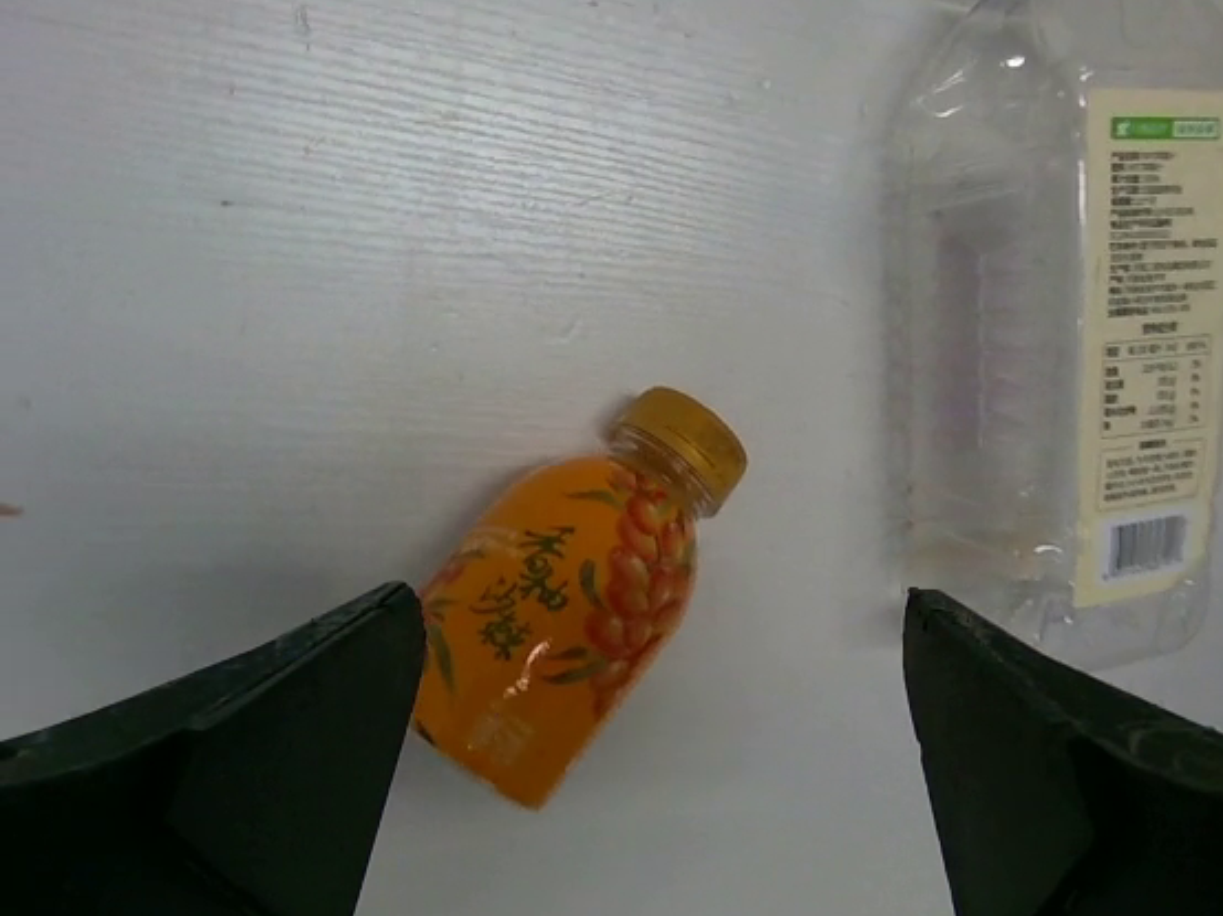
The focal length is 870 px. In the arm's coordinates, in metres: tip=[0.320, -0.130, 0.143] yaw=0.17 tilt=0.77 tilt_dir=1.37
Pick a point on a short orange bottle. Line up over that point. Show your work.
Short orange bottle: pixel (570, 601)
Going straight down, the gripper lands at: (569, 522)
Offset right in the picture: about -0.002 m
Offset up in the picture: about -0.018 m
Picture right, in the arm's axes = (cos(yaw), sin(yaw)) = (cos(0.17), sin(0.17)) = (0.986, 0.169)
Picture up, in the arm's axes = (-sin(yaw), cos(yaw)) = (-0.169, 0.986)
Move = offset right * picture right + offset up * picture up = -0.002 * (0.986, 0.169) + (-0.018) * (-0.169, 0.986) = (0.001, -0.018) m
Target = tip + move = (0.320, -0.130) + (0.001, -0.018) = (0.321, -0.148) m
Length of the move = sqrt(0.001^2 + (-0.018)^2) = 0.018 m
Already lined up (within 0.02 m)? 0.018 < 0.02, so yes
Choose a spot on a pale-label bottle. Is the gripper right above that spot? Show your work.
Pale-label bottle: pixel (1071, 327)
Going straight down, the gripper lands at: (569, 522)
Offset right in the picture: about 0.129 m
Offset up in the picture: about 0.050 m
Picture right, in the arm's axes = (cos(yaw), sin(yaw)) = (cos(0.17), sin(0.17)) = (0.986, 0.169)
Picture up, in the arm's axes = (-sin(yaw), cos(yaw)) = (-0.169, 0.986)
Move = offset right * picture right + offset up * picture up = 0.129 * (0.986, 0.169) + 0.050 * (-0.169, 0.986) = (0.119, 0.071) m
Target = tip + move = (0.320, -0.130) + (0.119, 0.071) = (0.439, -0.059) m
Length of the move = sqrt(0.119^2 + 0.071^2) = 0.139 m
Lined up (within 0.02 m)? 0.139 >= 0.02, so no
